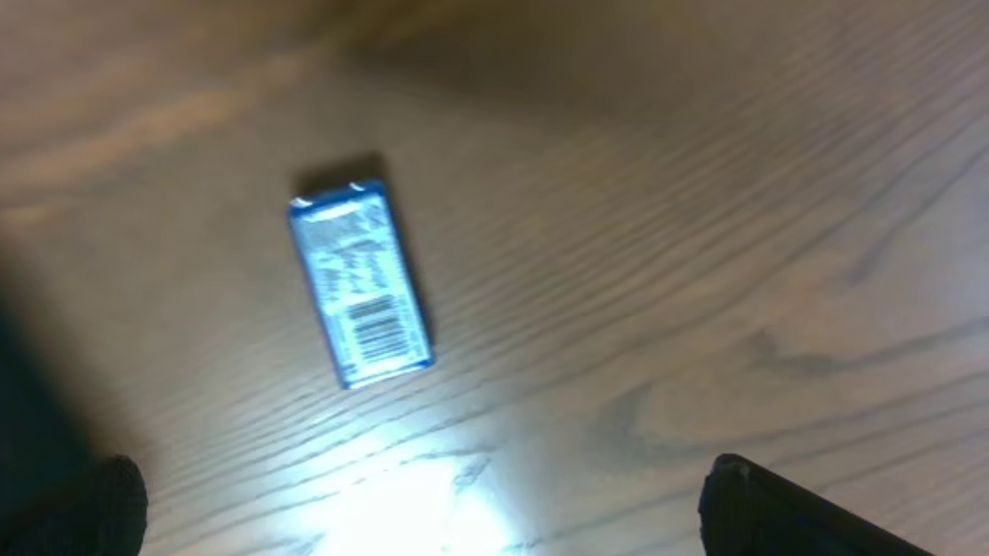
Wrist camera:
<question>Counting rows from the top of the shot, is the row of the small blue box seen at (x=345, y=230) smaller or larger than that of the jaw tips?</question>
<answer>Smaller.</answer>
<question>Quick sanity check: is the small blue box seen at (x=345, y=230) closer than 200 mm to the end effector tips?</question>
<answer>Yes.</answer>
